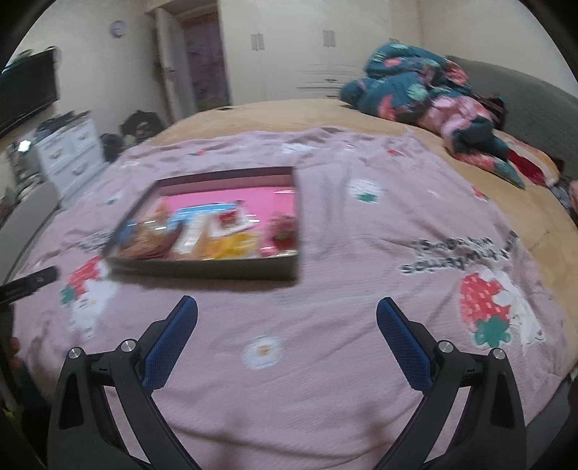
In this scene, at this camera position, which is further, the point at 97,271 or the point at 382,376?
the point at 97,271

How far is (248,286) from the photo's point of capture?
25.3 cm

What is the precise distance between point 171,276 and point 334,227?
0.234m

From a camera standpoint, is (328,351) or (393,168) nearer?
(328,351)

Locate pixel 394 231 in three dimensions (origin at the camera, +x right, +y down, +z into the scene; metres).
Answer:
(0.152, -0.009, 0.289)

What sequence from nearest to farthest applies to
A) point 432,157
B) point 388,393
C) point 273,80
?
point 388,393
point 432,157
point 273,80

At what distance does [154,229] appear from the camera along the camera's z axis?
0.285 m

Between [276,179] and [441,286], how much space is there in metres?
0.333

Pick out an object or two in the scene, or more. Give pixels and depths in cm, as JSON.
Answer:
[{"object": "dark floral quilt", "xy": [415, 90], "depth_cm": 72.6}, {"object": "pink blanket", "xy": [361, 253], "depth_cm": 27.0}]

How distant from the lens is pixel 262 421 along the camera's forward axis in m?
0.135

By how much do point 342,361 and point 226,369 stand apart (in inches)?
4.20

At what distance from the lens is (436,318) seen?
0.606ft

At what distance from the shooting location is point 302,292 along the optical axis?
24.0cm

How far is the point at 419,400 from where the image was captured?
128 mm

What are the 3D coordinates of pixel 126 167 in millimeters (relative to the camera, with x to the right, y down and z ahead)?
(-556, -244, 593)

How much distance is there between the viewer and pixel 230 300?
238 mm

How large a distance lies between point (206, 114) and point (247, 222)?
1355 millimetres

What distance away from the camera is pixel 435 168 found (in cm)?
43.6
